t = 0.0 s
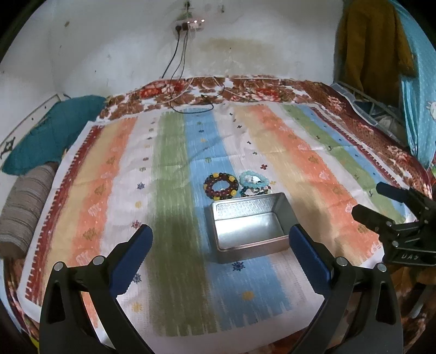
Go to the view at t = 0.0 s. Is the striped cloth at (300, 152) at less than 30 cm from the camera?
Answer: no
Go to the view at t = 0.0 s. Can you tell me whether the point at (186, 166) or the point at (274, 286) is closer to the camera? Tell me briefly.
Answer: The point at (274, 286) sits closer.
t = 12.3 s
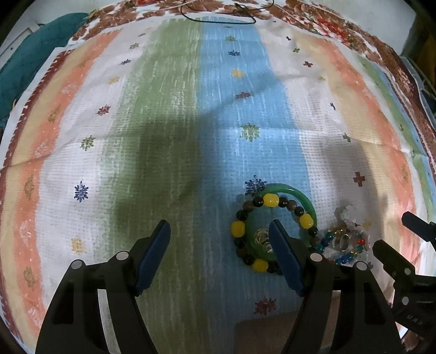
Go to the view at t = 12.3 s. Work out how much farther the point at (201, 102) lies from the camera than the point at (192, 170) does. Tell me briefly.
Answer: Estimated 2.9 cm.
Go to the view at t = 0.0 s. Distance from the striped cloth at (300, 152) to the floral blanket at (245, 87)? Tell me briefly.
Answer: Around 59.1 cm, point to point.
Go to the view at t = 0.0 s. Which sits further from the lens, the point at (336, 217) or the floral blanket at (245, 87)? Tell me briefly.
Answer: The floral blanket at (245, 87) sits farther back.
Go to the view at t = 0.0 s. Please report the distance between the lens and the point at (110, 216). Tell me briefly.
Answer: It's 31.9 cm away.
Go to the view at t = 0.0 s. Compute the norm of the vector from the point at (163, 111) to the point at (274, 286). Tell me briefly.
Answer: 77.0 cm or so.
